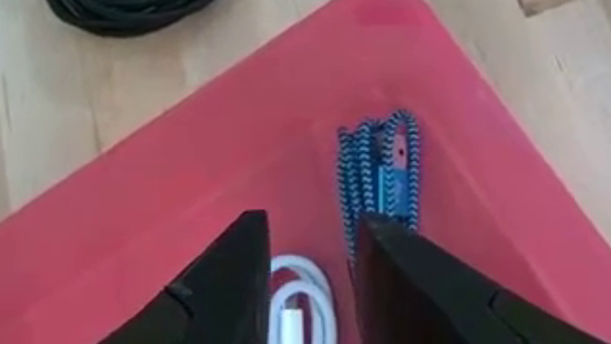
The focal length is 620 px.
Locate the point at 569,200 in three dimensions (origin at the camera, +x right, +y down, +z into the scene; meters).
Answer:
(0.089, 0.009, 0.218)

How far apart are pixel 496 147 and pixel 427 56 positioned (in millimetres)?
40

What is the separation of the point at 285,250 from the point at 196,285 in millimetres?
158

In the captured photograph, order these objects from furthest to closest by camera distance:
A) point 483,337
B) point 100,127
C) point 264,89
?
1. point 100,127
2. point 264,89
3. point 483,337

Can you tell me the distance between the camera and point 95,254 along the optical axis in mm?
246

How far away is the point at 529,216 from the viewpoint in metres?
0.220

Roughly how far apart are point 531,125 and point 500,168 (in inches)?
0.75

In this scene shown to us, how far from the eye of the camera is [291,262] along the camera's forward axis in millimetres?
224

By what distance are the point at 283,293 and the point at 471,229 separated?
69 mm

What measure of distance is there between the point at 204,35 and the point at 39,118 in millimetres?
83

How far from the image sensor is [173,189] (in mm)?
238

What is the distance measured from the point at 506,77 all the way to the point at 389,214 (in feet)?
0.218

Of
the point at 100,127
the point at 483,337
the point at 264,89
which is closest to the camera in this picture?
the point at 483,337

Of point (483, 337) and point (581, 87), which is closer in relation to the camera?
point (483, 337)

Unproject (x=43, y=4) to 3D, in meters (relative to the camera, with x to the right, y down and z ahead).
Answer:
(-0.122, -0.077, 0.279)

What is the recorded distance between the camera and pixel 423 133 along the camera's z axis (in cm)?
23.0

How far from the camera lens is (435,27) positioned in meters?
0.179

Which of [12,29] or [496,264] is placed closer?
[496,264]

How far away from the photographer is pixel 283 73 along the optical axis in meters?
0.204

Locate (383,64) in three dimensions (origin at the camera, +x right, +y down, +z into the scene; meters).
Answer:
(0.028, -0.039, 0.225)

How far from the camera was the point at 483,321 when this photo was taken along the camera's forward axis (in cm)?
7.1

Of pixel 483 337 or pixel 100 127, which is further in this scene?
pixel 100 127

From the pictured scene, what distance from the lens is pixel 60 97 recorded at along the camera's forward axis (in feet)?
0.881
